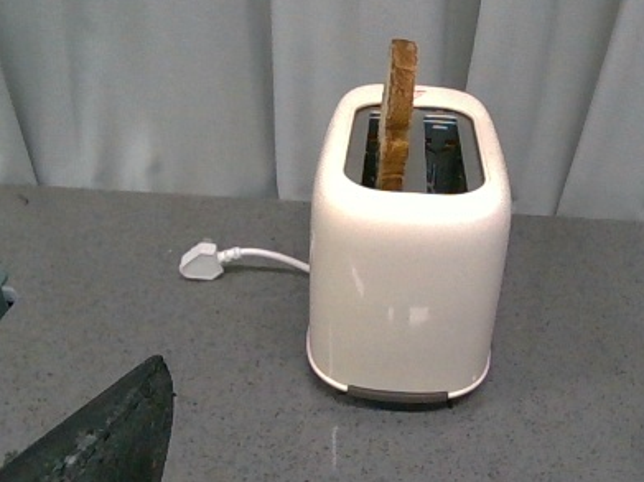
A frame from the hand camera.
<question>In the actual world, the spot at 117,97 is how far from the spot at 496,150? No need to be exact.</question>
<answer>About 43 cm.</answer>
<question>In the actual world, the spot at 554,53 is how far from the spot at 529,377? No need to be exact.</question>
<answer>About 32 cm.</answer>
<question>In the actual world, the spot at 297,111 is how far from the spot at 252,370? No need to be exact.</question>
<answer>About 29 cm.</answer>
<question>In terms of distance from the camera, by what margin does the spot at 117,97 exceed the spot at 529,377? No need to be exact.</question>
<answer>Close to 21 cm.</answer>
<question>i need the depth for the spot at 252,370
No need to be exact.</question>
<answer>Depth: 51 cm.</answer>
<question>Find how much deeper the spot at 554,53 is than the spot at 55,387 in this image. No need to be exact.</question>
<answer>It's 12 cm deeper.</answer>
